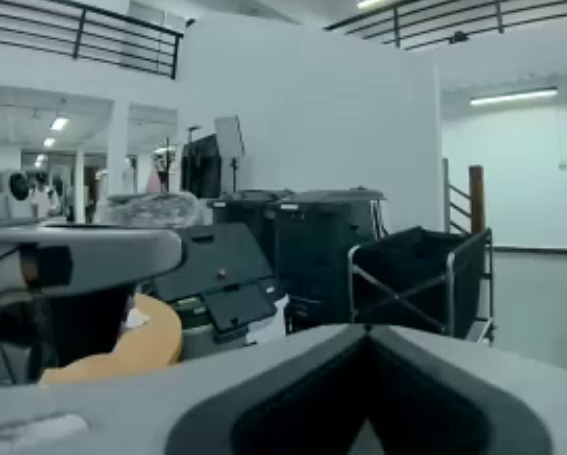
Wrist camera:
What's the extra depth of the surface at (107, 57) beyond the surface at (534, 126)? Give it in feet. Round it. ~2 feet
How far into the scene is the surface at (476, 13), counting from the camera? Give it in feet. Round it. ~9 feet
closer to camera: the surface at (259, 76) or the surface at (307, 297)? The surface at (307, 297)
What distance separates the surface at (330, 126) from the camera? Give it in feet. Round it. ~8 feet
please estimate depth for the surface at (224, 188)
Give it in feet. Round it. ~11 feet
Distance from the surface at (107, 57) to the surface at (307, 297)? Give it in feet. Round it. ~14 feet
